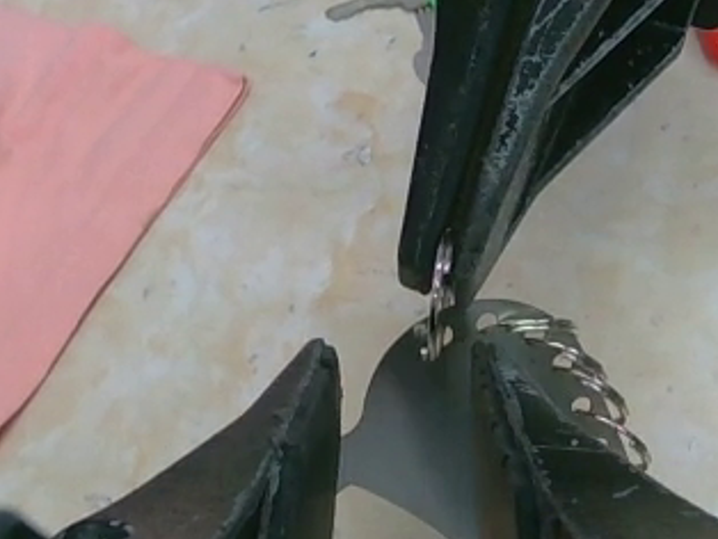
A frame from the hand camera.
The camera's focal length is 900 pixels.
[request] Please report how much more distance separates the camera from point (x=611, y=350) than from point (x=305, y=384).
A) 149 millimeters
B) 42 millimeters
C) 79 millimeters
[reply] A
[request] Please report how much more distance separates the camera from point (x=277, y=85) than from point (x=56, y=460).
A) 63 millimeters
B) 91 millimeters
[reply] A
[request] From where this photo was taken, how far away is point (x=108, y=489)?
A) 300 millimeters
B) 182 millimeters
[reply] A
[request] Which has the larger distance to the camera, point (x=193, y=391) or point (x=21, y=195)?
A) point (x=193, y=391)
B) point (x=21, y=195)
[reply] B
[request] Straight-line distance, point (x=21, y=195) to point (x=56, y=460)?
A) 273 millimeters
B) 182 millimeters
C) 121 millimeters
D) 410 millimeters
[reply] C
